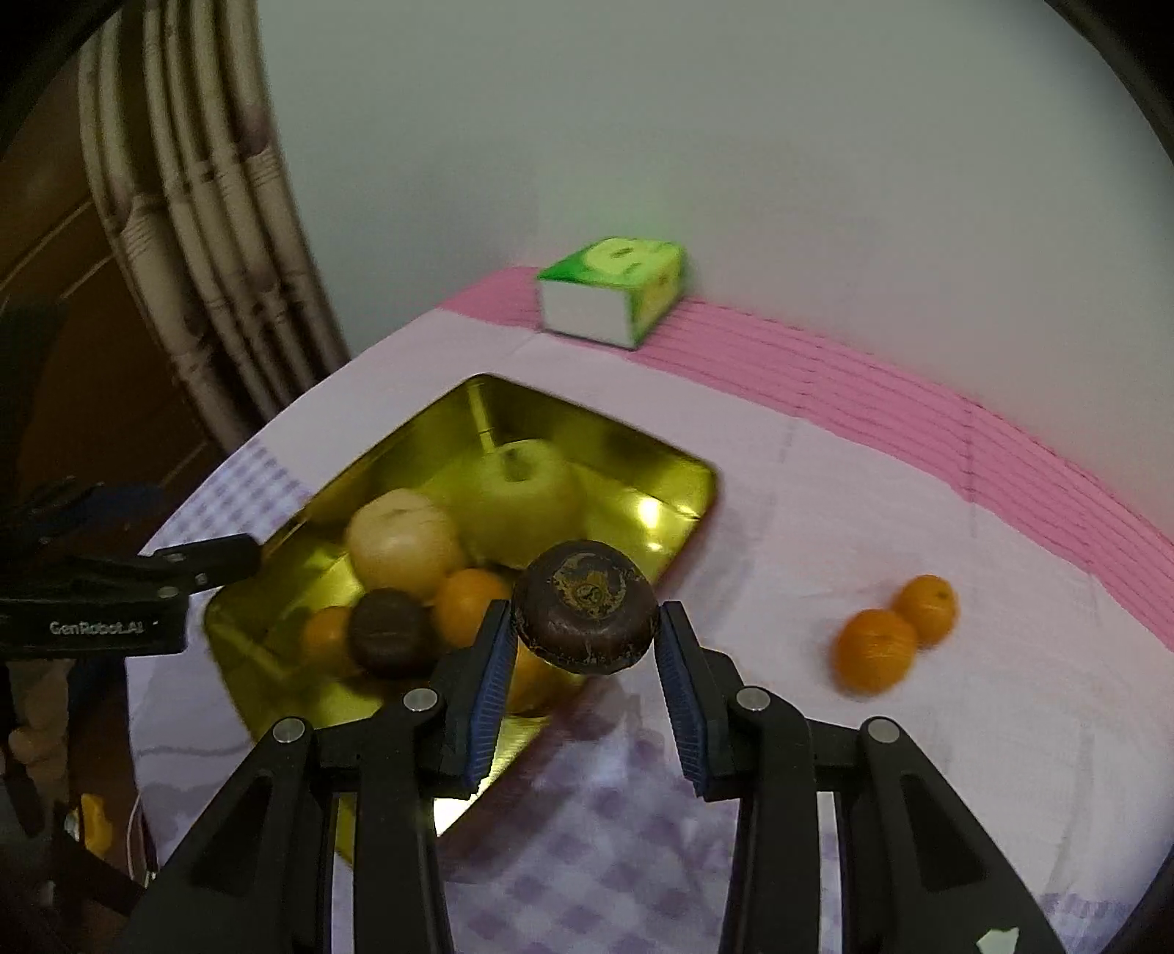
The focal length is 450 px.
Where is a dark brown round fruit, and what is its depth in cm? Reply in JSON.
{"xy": [585, 616], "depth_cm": 10.6}
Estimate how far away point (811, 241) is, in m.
0.320
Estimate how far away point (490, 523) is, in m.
0.201
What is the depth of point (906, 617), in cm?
17.7
